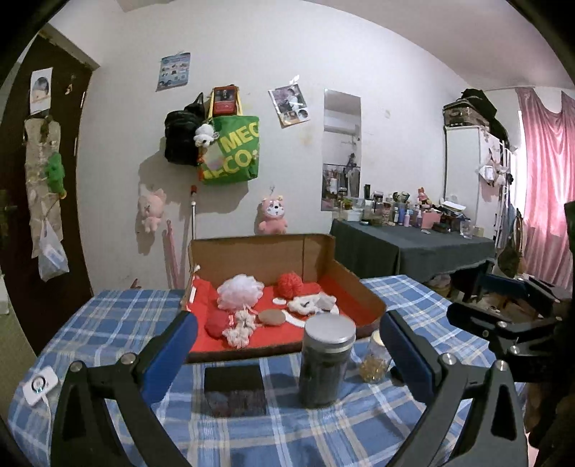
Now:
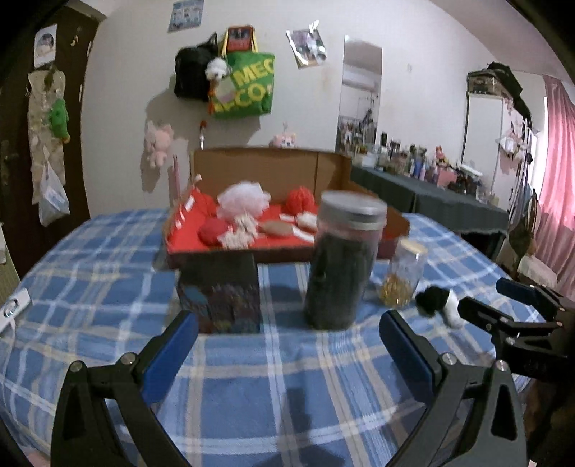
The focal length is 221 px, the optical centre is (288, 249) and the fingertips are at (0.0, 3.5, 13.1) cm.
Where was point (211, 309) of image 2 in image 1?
[230, 403]
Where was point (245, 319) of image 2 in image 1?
[255, 407]
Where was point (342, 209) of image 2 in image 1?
[320, 341]
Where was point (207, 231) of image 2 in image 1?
[213, 327]
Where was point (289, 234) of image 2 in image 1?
[282, 323]
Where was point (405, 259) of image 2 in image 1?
[377, 350]
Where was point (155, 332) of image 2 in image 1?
[186, 417]
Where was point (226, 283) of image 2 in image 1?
[241, 389]
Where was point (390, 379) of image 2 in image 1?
[364, 439]
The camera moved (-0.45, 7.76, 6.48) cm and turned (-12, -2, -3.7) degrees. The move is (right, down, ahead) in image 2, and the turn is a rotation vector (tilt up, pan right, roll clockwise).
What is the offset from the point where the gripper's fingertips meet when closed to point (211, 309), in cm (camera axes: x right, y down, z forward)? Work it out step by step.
In image 1: (230, 403)
Lens distortion: too large to triangulate
Depth: about 17.4 cm
Right of the camera: about -6.5 cm
Down from the camera: about 5.1 cm
Offset = (right, down, depth) - fingertips = (-6.5, 5.1, 17.4) - (0.0, 3.5, 13.1) = (-6.5, 1.6, 4.3) cm
Would closing now pinch that exact spot? no
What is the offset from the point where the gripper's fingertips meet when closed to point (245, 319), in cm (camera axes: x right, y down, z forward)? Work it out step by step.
In image 1: (255, 407)
Lens distortion: too large to triangulate
Depth: about 18.6 cm
Right of the camera: about -3.7 cm
Down from the camera: about 6.2 cm
Offset = (right, down, depth) - fingertips = (-3.7, 6.2, 18.6) - (0.0, 3.5, 13.1) = (-3.7, 2.7, 5.5) cm
Would closing now pinch that exact spot? no
